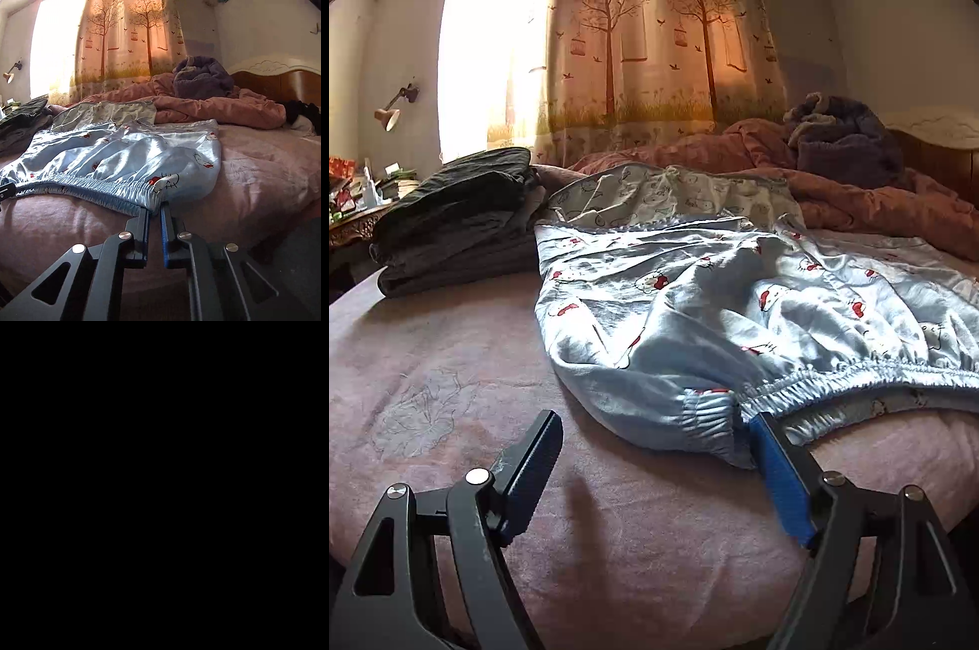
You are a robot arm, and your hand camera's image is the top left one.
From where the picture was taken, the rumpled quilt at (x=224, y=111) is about 52 cm away.
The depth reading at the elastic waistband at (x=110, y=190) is 13 cm.
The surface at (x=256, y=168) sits 18 cm from the camera.
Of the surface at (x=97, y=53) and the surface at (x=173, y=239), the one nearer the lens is the surface at (x=173, y=239).
